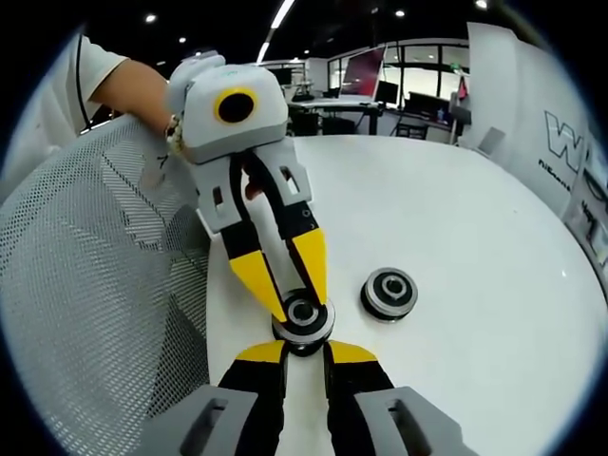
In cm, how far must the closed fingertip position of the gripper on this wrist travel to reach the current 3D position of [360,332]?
3.5

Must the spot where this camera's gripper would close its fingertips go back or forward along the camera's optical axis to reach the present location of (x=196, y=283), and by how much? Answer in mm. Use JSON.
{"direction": "forward", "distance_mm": 49}

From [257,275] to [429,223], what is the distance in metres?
0.22

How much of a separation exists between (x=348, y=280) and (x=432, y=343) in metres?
0.09

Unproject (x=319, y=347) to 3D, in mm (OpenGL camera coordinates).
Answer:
(9, -69, -120)

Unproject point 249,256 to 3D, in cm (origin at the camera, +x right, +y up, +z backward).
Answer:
(-3.4, -0.8, -11.6)

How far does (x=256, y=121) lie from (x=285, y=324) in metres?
0.14

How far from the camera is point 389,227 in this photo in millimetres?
219

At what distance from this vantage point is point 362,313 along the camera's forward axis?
0.467 ft

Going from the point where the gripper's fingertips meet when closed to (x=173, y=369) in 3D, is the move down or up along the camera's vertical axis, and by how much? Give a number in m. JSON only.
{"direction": "down", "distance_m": 0.031}

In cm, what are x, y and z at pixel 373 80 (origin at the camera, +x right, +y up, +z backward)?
(21.8, 52.7, -46.9)

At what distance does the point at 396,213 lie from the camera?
0.787 feet

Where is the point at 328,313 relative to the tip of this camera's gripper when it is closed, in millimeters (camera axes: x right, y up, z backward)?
(10, 15, 0)

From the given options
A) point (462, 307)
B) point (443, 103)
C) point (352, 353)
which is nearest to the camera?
point (352, 353)

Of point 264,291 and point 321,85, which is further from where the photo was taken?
point 321,85

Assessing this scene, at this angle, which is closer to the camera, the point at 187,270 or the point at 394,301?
the point at 394,301

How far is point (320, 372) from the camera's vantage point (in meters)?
0.11

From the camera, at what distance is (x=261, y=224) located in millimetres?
224

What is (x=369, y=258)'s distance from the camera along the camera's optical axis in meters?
0.18

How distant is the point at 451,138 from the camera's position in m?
1.59

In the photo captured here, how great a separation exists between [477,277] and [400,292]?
121mm

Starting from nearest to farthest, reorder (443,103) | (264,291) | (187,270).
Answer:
(264,291)
(187,270)
(443,103)

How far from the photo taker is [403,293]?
130 millimetres

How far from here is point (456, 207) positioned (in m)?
0.26

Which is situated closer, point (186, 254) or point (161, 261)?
point (161, 261)

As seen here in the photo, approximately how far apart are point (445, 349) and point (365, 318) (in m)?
0.07

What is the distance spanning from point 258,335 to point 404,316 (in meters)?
0.11
